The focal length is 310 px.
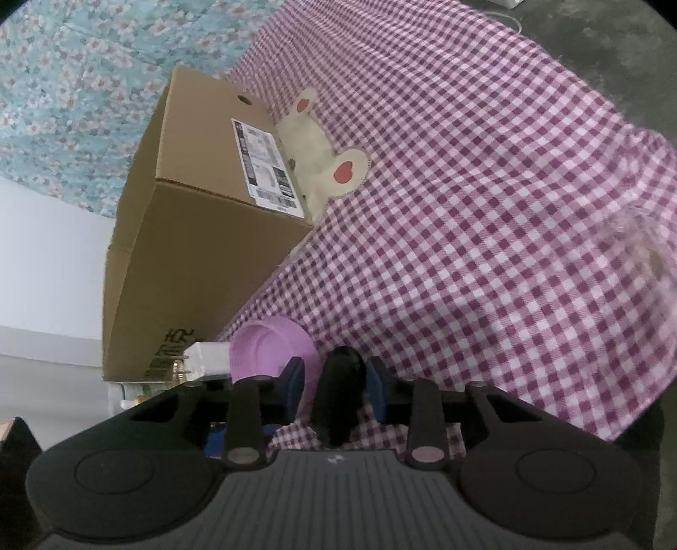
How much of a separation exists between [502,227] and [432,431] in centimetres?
12.1

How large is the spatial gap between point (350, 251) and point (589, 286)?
144 millimetres

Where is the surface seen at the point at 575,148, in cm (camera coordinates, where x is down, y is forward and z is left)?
(-7.6, 11.9, -12.8)

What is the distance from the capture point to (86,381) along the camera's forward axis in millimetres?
863

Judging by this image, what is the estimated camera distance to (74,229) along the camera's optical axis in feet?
2.645

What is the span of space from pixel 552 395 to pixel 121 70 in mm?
1092

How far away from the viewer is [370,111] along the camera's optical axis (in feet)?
0.692

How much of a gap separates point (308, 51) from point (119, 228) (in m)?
0.340

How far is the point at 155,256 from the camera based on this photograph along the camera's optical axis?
17.9 centimetres

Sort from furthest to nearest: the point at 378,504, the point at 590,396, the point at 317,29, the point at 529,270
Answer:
the point at 317,29
the point at 529,270
the point at 590,396
the point at 378,504

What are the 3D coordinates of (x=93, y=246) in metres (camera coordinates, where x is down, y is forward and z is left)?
(-0.152, 0.845, 0.836)

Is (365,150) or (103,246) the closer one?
(365,150)

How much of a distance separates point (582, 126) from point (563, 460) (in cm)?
17.0

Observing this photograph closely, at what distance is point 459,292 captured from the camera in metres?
0.156

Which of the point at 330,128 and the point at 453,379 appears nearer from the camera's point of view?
the point at 453,379

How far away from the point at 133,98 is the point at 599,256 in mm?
1083

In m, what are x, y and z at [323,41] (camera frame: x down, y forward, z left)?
(-0.271, 0.265, 0.014)

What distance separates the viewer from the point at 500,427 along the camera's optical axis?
0.060 m

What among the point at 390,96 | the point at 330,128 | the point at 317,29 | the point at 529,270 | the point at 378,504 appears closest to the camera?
the point at 378,504

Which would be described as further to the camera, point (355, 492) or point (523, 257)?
point (523, 257)

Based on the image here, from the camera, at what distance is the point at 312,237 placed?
0.760ft

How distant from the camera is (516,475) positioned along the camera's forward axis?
4.3 centimetres

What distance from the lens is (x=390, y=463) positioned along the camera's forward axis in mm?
56
